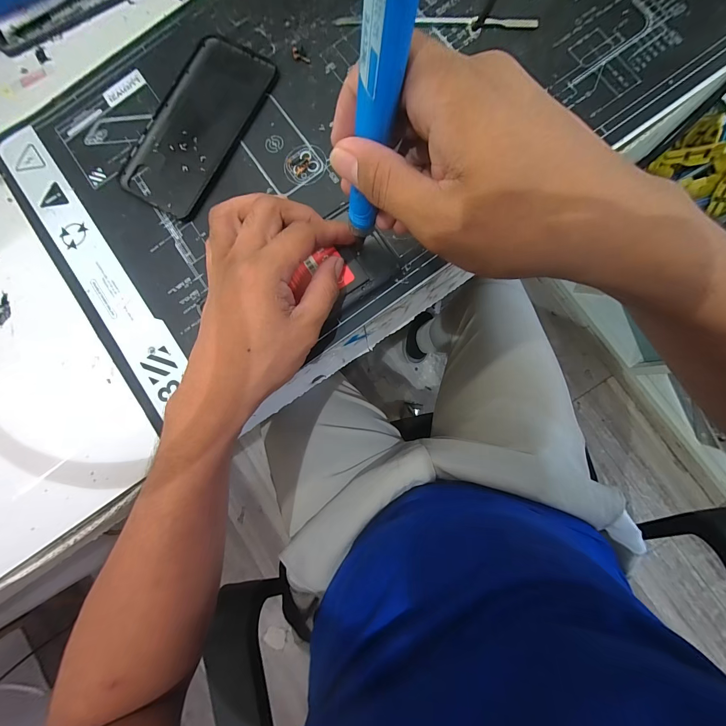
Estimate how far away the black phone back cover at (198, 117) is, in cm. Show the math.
Opposite edges: (246, 47), (150, 206)
Physical size ≈ 16.2 cm
Size in the image = √((246 − 150)² + (206 − 47)²) = 186 px
Focal length ≈ 330 px
Distance = focal length × physical size / size in the image = 330 × 16.2 / 186 = 28.7 cm
